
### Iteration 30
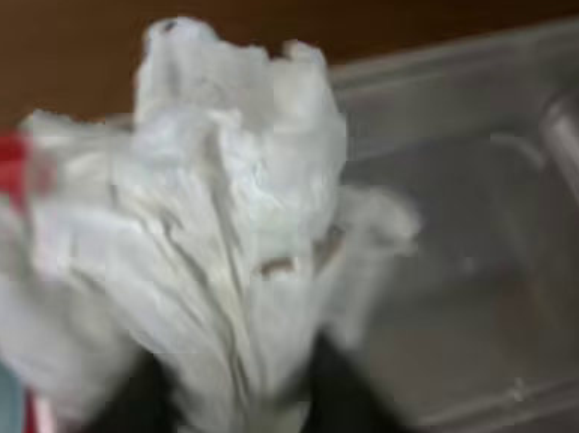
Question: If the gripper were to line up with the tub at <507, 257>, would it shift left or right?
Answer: right

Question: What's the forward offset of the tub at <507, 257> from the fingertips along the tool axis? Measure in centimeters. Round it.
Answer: 18 centimeters


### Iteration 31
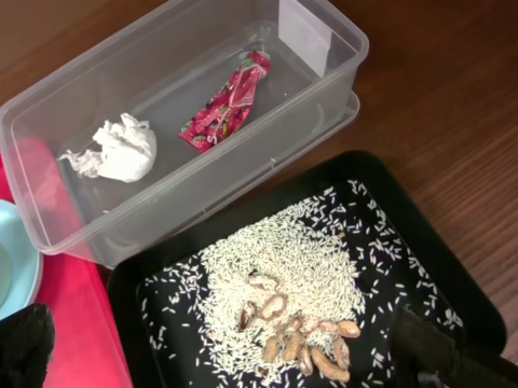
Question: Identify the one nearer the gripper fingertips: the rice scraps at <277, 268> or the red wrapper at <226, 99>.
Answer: the rice scraps


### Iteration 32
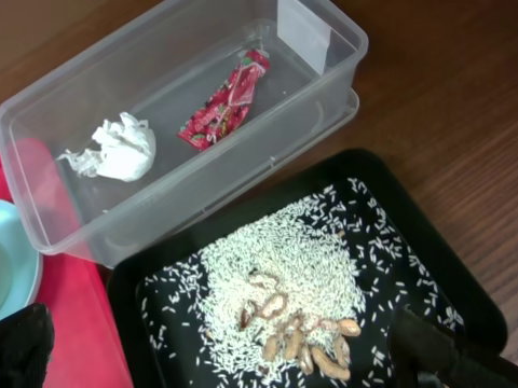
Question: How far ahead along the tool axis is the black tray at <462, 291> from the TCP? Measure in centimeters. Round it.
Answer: 14 centimeters


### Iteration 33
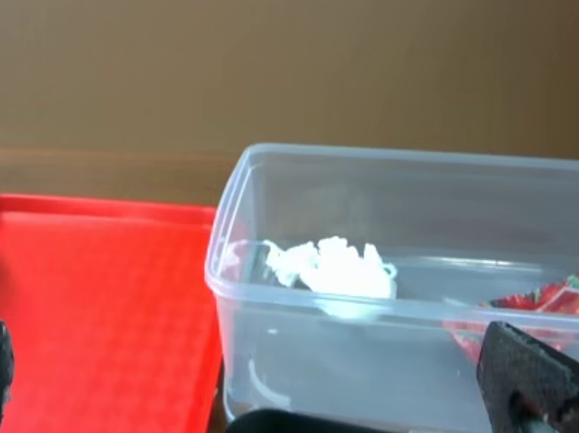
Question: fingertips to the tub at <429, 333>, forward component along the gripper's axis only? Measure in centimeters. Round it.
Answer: 10 centimeters

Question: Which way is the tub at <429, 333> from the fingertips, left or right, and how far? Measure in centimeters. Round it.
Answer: right: 9 centimeters

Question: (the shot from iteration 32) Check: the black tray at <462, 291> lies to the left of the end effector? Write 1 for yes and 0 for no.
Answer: 0

